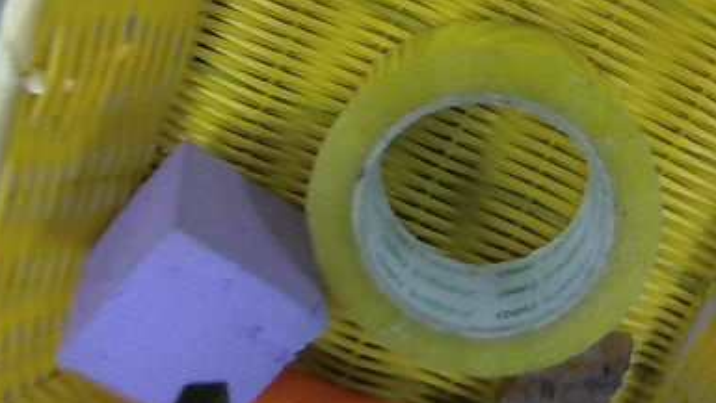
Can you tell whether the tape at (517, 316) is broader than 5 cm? yes
